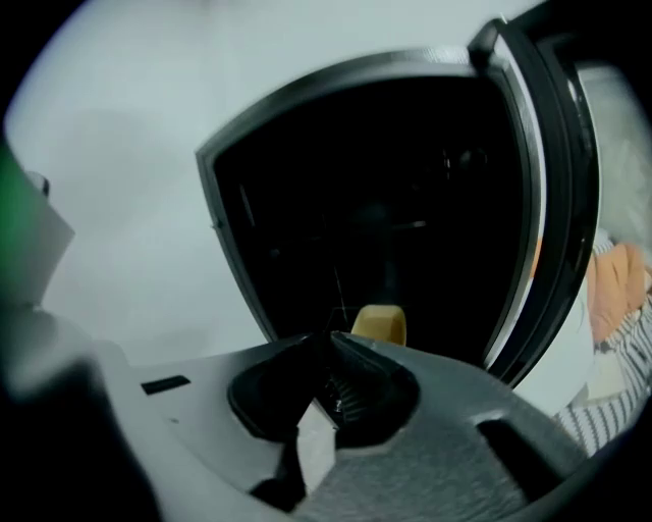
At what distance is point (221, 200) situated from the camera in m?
0.168

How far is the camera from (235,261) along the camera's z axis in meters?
0.189

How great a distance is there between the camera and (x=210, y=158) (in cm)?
15.5

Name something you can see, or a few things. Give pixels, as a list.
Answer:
- container (379, 324)

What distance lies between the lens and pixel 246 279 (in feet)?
0.646

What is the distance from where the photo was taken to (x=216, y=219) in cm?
17.6

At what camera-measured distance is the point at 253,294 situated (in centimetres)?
20.3

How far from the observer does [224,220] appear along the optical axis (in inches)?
6.89

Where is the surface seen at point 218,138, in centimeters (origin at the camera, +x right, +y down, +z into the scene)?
(-14.5, -16.0, 14.5)

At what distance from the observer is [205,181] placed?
6.45 inches
